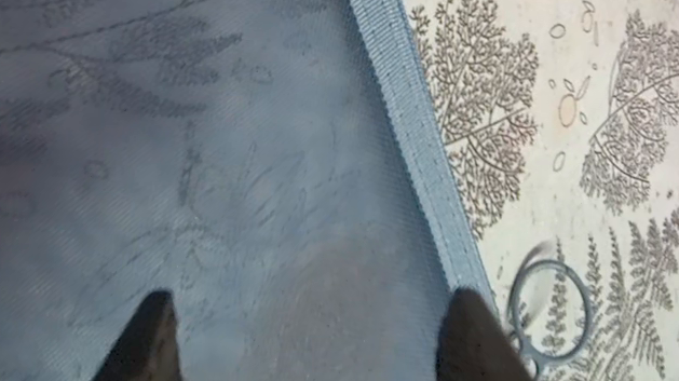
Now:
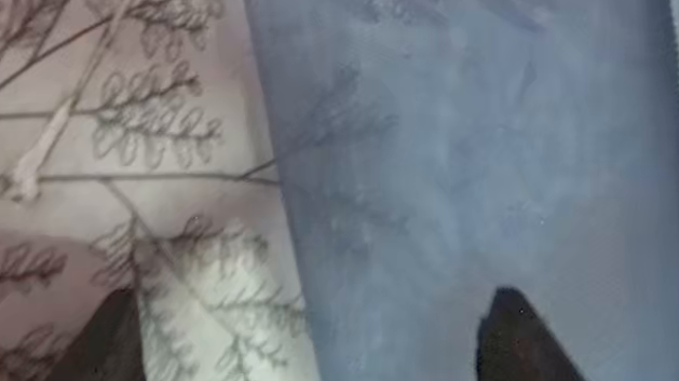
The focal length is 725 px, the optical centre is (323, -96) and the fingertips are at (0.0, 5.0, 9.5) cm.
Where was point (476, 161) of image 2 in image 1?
[128, 279]
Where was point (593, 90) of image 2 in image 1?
[294, 145]
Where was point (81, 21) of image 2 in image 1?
out of view
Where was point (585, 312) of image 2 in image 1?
out of view
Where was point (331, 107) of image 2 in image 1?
out of view
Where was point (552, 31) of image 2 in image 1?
[218, 104]
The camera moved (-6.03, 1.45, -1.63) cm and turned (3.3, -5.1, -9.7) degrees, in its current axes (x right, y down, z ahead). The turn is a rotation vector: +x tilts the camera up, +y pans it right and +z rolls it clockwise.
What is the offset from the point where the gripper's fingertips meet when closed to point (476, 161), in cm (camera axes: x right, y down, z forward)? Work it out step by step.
Same point in image 1: (128, 279)
Lens distortion: small
Corrected for the turn = (128, 279) rotated by (-3.3, 5.1, 9.7) degrees = (127, 290)
Disparity in x = 127 - 476 = -349 px
Pixels from centre = 127 - 323 = -196 px
Depth = (focal length · move right - pixels from centre · move ahead) / disparity = (725 · (-6.03) - (-196) · (-1.63)) / (-349) = (-4371.75 - 319.48) / (-349) = -4691.23 / (-349) = 13.4 cm
Right of the camera ≈ 2.8 cm
Down from the camera ≈ 4.4 cm
Offset = (right, down, depth) - fingertips = (2.8, 4.4, 13.4) - (0.0, 5.0, 9.5) = (2.8, -0.6, 3.9) cm
Would closing now pinch that exact spot? no
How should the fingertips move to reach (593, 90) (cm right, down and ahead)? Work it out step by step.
Same point in image 1: (294, 145)
Lens distortion: small
Corrected for the turn = (294, 145) rotated by (-3.3, 5.1, 9.7) degrees = (314, 189)
Disparity in x = 314 - 593 = -279 px
Pixels from centre = 314 - 323 = -9 px
Depth = (focal length · move right - pixels from centre · move ahead) / disparity = (725 · (-6.03) - (-9) · (-1.63)) / (-279) = (-4371.75 - 14.67) / (-279) = -4386.42 / (-279) = 15.7 cm
Right of the camera ≈ 5.8 cm
Down from the camera ≈ 3.8 cm
Offset = (right, down, depth) - fingertips = (5.8, 3.8, 15.7) - (0.0, 5.0, 9.5) = (5.8, -1.2, 6.2) cm
Would closing now pinch that exact spot? no
